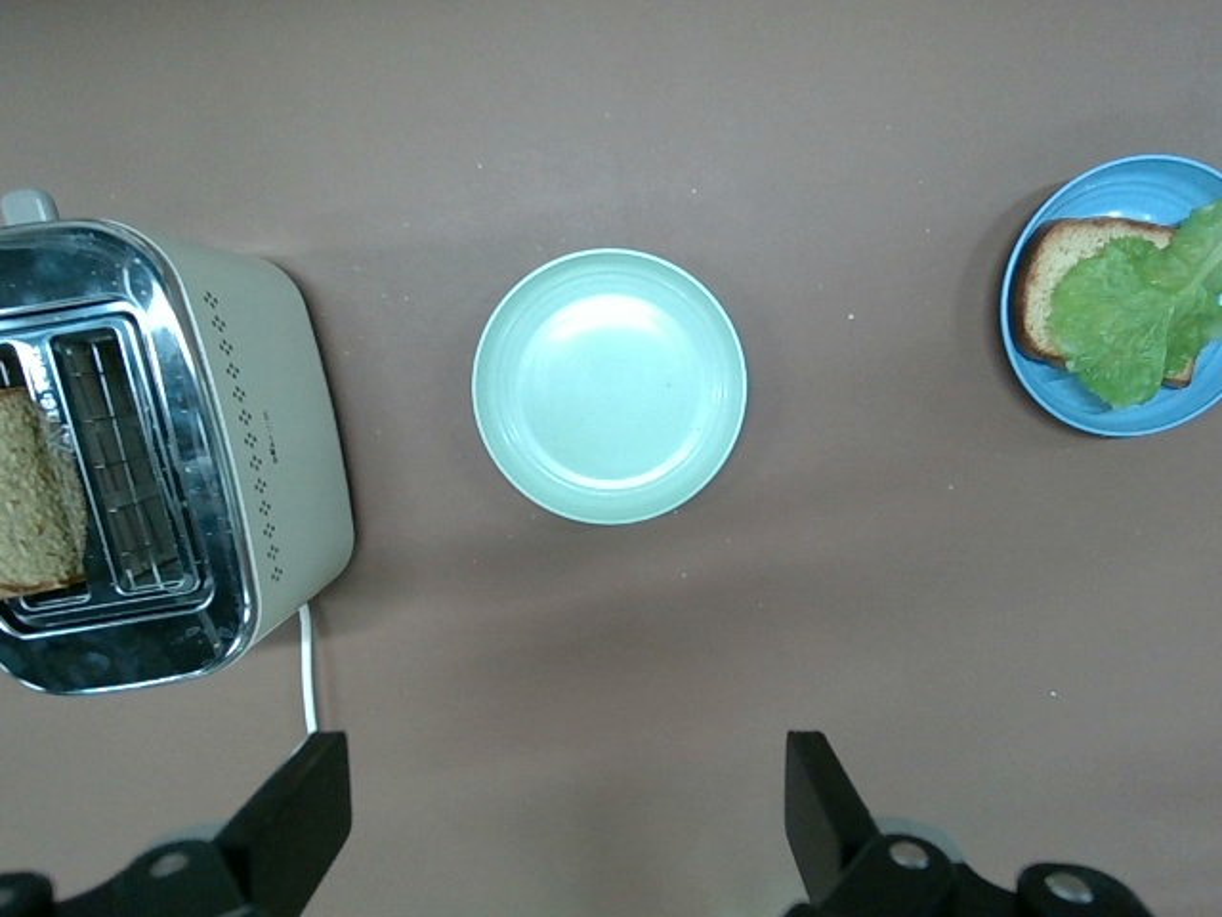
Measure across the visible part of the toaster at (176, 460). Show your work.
Physical size ≈ 24.0 cm
Endpoints: (176, 239), (176, 679)
Apparent size = 679 - 239 = 440 px
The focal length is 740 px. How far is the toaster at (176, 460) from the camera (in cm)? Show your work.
Distance from the camera = focal length · physical size / apparent size = 740 · 24.0 / 440 = 40.4 cm
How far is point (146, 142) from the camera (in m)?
0.530
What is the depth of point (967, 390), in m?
0.566
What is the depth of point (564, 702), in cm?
60.3
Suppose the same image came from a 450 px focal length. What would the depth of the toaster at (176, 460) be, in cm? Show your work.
Distance from the camera = focal length · physical size / apparent size = 450 · 24.0 / 440 = 24.5 cm
